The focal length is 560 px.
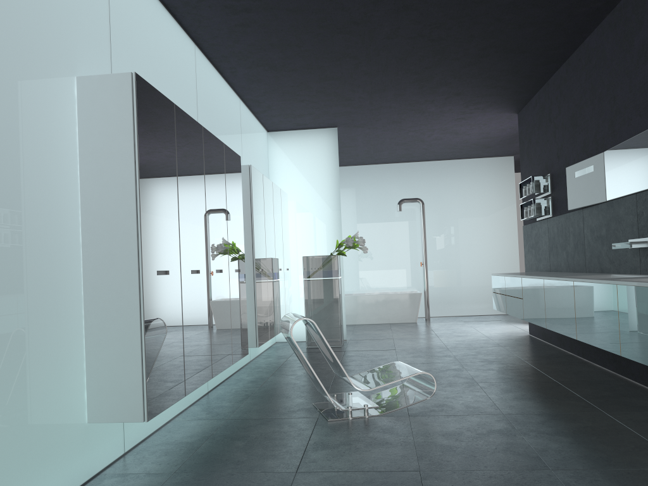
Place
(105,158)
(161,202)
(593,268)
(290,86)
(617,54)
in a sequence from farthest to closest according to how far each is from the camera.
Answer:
(290,86), (593,268), (617,54), (161,202), (105,158)

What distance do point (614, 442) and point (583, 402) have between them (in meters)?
1.14

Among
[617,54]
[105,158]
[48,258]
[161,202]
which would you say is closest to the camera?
[48,258]

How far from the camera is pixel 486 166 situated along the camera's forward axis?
44.1ft

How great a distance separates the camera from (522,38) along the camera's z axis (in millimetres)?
6367

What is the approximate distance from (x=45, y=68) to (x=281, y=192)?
18.9ft

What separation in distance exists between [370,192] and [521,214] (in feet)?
17.7

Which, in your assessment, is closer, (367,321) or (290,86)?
(290,86)

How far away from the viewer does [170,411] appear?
4938 mm

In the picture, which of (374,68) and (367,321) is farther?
(367,321)

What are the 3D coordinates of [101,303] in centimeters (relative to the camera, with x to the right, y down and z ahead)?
(-141, 31, 355)

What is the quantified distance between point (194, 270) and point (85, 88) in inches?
63.9

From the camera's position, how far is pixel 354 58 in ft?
22.2

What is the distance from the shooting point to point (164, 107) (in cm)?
403

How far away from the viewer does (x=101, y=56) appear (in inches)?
156

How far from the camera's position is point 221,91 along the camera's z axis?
23.4ft

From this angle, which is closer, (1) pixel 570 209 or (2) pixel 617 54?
(2) pixel 617 54

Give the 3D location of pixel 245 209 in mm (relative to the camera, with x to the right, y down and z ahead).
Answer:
(-955, -559, 6802)

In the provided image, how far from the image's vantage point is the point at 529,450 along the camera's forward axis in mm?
3733

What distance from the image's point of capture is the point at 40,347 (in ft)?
10.2

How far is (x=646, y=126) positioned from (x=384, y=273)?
8.78m

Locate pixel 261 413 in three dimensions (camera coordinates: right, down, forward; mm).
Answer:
(-564, 1417, 5023)

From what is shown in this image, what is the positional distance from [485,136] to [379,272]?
4148 mm
